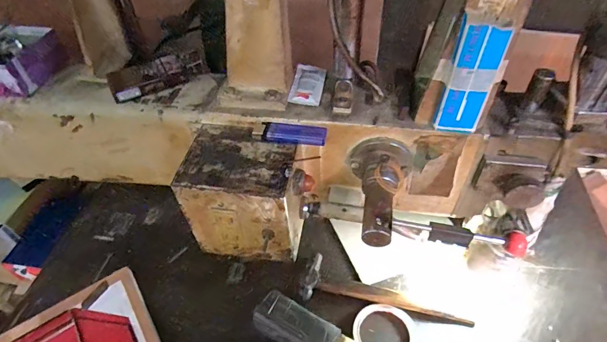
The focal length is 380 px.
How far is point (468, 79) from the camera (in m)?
0.343
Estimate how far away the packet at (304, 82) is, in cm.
45.6
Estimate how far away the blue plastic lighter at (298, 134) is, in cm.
41.1
